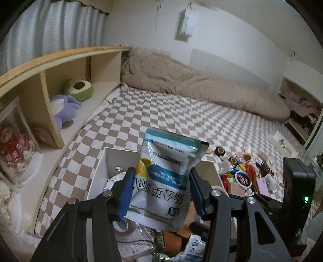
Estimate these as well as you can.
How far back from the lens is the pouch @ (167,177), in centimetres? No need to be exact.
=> About 11 centimetres.
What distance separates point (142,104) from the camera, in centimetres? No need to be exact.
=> About 67 centimetres.
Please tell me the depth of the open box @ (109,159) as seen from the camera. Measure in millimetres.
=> About 264 millimetres.
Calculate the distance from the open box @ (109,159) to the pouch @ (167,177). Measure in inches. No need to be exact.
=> About 8 inches.
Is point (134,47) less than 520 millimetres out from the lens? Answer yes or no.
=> No.
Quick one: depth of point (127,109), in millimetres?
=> About 600 millimetres.
